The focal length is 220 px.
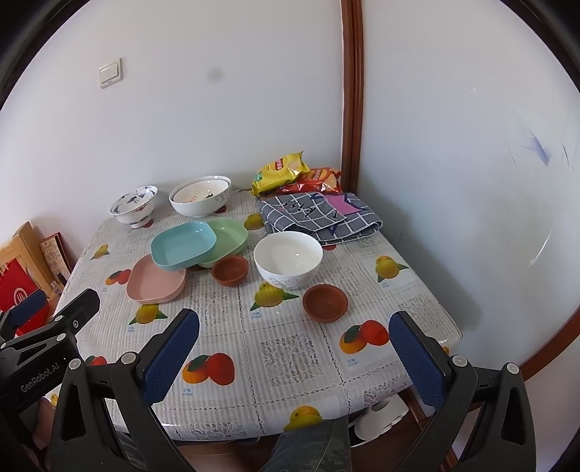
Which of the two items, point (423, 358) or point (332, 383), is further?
point (332, 383)

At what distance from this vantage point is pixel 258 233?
53.5 cm

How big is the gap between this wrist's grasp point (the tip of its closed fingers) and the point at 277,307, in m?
0.253

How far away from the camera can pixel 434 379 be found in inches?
2.41

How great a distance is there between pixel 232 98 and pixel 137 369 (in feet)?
2.450

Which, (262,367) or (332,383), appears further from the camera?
(262,367)

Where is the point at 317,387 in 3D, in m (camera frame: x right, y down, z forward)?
(0.032, 0.191, 0.263)

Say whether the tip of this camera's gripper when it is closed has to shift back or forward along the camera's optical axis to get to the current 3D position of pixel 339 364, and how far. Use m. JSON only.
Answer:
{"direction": "forward", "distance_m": 0.161}

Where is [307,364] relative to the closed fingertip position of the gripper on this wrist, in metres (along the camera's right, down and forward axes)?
(0.017, 0.132, 0.164)

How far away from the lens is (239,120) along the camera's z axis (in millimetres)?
627

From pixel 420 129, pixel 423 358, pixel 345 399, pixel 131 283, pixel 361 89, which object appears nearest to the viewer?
pixel 423 358

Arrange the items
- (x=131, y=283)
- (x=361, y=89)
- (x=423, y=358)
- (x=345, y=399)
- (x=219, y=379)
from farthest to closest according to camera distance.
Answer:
(x=361, y=89) > (x=131, y=283) > (x=219, y=379) > (x=345, y=399) > (x=423, y=358)

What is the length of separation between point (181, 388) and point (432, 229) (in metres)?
0.634

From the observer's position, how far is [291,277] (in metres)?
0.351

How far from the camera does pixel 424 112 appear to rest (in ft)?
1.345

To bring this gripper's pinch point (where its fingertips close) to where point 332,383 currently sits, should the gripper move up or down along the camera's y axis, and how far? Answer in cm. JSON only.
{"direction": "down", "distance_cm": 15.2}

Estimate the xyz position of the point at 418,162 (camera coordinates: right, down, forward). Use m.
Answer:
(0.324, -0.223, 0.491)

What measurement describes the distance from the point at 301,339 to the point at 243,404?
13.4 centimetres

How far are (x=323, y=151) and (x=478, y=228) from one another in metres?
0.596

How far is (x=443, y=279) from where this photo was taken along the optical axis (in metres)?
0.482

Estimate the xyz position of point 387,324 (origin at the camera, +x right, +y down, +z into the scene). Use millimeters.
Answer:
(156, 129, 337)

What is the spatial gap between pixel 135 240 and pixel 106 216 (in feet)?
1.030

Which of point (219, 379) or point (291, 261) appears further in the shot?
point (291, 261)

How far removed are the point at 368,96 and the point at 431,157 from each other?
1.086 ft

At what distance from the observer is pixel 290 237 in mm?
441

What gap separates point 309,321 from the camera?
348 millimetres

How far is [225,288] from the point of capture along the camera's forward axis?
1.332 feet
